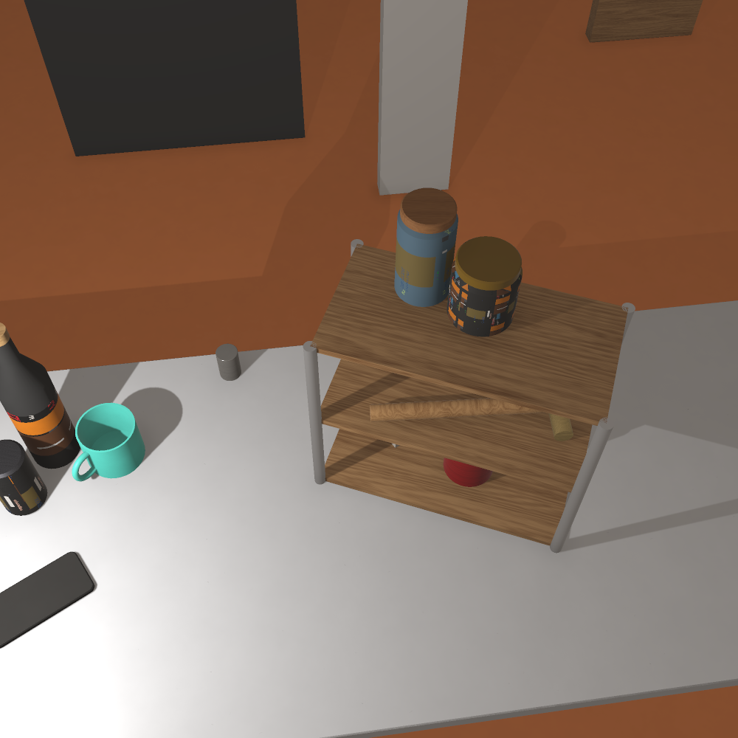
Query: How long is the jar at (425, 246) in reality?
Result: 16 cm
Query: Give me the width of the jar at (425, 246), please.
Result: 7 cm
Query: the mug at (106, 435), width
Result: 10 cm
